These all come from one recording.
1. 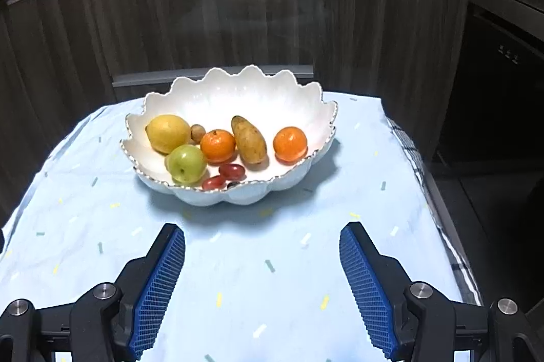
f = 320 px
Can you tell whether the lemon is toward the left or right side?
Left.
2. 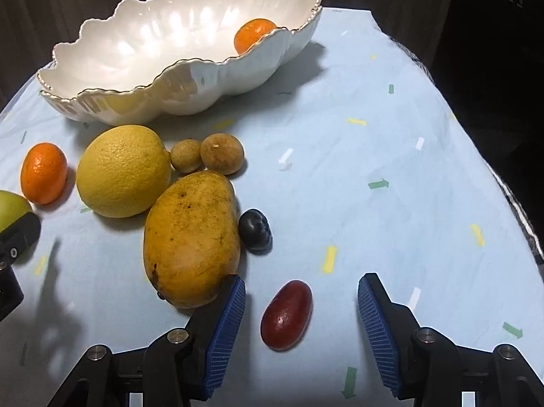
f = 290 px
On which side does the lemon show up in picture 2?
Left.
